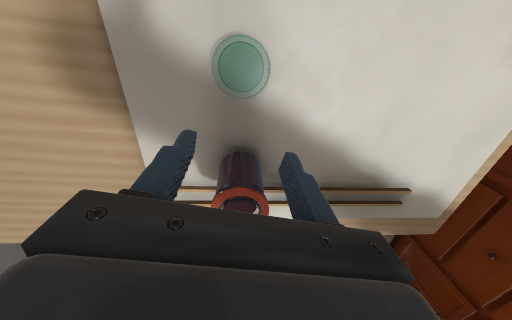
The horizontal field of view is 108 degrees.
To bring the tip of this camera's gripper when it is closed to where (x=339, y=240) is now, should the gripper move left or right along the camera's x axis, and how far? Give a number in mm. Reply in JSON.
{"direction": "right", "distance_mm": 43}

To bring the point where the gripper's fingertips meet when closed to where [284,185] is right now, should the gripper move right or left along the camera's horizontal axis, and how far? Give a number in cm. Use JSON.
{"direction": "right", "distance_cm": 3.4}

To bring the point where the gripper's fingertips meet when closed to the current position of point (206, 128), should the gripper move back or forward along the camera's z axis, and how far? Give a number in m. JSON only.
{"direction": "forward", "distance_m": 0.074}

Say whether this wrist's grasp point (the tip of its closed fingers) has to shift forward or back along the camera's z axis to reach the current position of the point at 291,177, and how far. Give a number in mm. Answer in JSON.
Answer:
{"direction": "back", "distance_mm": 22}

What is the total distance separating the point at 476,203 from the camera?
1.13m

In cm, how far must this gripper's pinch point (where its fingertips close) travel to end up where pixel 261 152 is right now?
9.9

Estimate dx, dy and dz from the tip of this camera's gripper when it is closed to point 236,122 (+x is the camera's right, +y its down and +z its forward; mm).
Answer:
(-11, -39, 73)

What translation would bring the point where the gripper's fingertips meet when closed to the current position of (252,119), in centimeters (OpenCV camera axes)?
(0.8, -4.2, 7.2)

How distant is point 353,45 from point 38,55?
0.32 metres

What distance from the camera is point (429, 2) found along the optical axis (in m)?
0.18

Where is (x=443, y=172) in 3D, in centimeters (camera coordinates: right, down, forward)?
(29.2, 1.9, 29.0)

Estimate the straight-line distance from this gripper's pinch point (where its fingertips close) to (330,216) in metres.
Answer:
0.08

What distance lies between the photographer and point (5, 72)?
0.622 feet

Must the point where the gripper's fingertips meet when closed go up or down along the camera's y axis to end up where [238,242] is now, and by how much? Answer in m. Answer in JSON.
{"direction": "down", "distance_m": 0.031}

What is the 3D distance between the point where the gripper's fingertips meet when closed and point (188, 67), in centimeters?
11.2

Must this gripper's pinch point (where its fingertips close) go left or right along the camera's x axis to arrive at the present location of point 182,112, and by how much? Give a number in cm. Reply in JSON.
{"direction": "left", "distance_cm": 7.2}

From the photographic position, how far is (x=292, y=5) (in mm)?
170

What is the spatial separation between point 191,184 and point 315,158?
18.0cm

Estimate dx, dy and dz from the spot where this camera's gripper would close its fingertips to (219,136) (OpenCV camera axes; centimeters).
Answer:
(-3.3, -2.3, 8.0)

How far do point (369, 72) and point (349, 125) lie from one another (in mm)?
62
